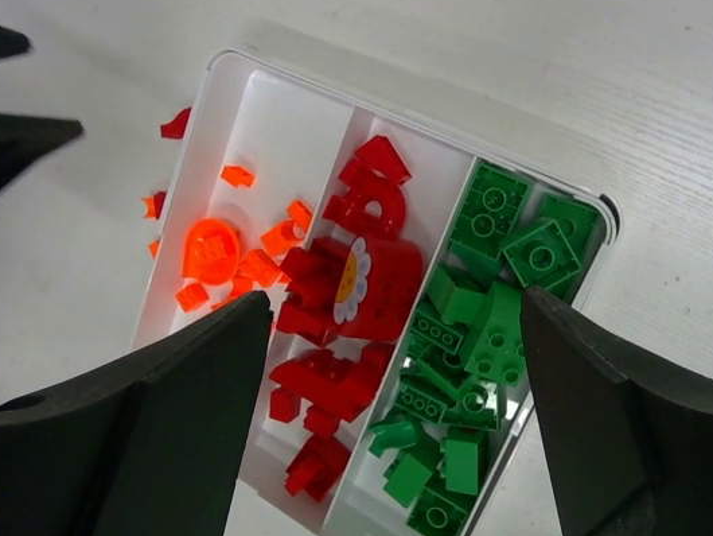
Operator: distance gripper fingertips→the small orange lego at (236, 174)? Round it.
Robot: ~25 centimeters
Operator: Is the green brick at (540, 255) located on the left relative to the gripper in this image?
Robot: no
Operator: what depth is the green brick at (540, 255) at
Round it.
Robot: ~29 centimeters
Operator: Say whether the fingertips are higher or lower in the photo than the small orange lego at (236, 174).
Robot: lower
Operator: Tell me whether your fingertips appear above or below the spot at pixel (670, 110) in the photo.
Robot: below
